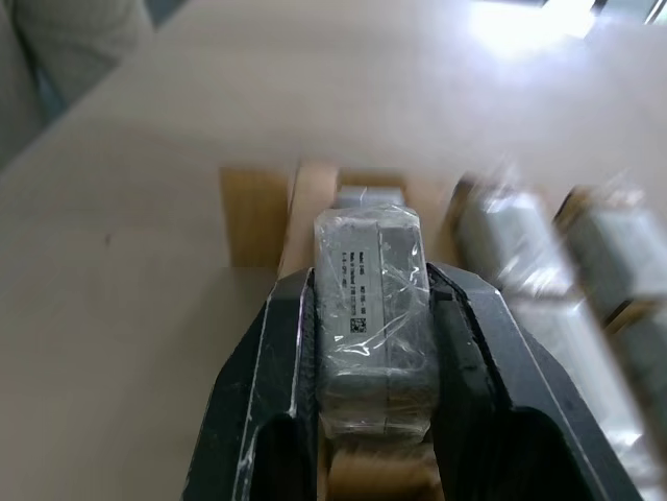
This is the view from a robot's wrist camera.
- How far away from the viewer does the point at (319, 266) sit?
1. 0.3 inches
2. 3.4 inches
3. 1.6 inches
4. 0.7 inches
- 2
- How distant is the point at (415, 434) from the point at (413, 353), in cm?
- 2.0 centimetres.
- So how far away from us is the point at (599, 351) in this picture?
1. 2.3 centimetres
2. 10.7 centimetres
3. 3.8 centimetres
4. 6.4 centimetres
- 2
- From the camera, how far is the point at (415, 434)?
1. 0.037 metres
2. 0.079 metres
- 2
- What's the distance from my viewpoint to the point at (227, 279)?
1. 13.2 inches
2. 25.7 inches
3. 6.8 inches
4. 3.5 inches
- 3
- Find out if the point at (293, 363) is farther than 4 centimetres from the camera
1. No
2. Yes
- 2
